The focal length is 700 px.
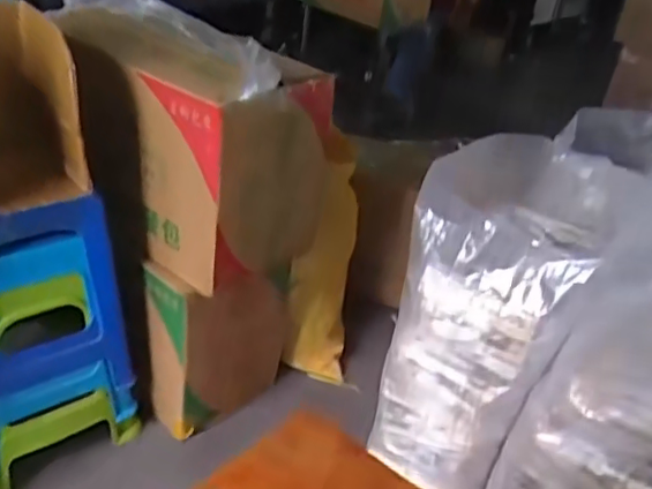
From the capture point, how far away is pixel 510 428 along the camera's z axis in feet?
4.257

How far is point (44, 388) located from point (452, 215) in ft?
2.794

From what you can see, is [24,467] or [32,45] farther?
[24,467]

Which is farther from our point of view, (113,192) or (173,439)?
(173,439)

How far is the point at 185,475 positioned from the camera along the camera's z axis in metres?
1.595

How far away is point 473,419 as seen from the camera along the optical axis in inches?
51.87

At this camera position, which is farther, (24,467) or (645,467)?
(24,467)

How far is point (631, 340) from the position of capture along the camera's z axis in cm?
123.4

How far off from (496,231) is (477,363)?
24.5 centimetres

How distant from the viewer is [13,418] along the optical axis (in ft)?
4.399

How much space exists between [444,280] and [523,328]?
159 millimetres

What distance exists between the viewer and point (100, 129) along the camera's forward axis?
49.99 inches

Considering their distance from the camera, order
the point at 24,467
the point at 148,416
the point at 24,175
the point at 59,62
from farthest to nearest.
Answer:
the point at 148,416 > the point at 24,467 > the point at 24,175 > the point at 59,62

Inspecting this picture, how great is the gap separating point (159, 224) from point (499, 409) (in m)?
0.721

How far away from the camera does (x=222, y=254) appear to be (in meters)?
1.301

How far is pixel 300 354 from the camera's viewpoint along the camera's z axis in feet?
5.726

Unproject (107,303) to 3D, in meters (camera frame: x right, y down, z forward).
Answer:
(-0.420, 0.114, 1.333)

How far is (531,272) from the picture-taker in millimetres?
1190

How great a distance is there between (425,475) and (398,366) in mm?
239

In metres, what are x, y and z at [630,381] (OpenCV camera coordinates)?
(0.495, 0.222, 1.144)

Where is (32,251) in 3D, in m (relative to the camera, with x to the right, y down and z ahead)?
(-0.506, 0.013, 1.192)

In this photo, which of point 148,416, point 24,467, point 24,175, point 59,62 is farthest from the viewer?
point 148,416

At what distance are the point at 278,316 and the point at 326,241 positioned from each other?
0.207m
